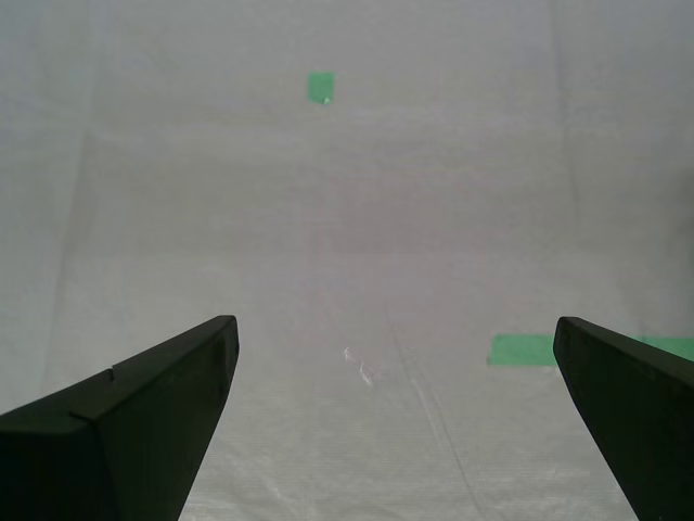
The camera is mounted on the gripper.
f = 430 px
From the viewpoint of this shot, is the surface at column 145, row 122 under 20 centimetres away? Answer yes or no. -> no
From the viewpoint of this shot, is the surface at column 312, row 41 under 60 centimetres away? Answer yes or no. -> yes
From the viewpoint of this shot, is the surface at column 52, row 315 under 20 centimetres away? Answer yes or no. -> no
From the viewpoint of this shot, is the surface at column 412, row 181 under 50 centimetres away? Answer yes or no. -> yes
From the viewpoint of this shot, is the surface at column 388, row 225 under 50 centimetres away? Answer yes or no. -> yes
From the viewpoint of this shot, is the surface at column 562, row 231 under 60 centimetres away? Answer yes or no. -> yes
